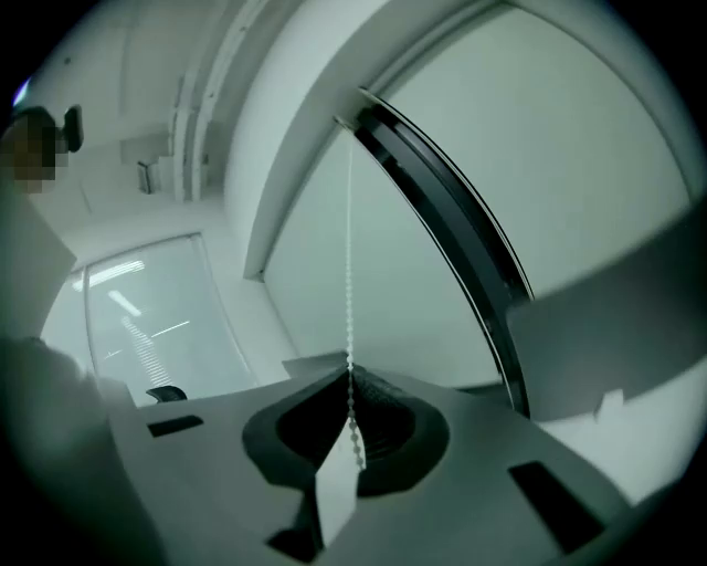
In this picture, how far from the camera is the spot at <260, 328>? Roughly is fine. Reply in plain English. From where the picture was taken, the spot at <260, 328> is about 1221 millimeters away.
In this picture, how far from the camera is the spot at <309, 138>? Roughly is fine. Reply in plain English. From where the picture was taken, the spot at <309, 138> is about 534 millimeters away.
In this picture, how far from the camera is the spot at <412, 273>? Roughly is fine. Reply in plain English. From where the picture was taken, the spot at <412, 273> is about 500 millimeters away.
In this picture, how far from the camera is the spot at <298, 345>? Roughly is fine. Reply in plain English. From where the picture was taken, the spot at <298, 345> is about 1262 millimeters away.
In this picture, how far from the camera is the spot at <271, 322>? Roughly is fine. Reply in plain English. From where the picture was taken, the spot at <271, 322> is about 1290 millimeters away.
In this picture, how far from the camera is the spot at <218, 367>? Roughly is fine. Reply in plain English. From where the picture was taken, the spot at <218, 367> is about 943 millimeters away.
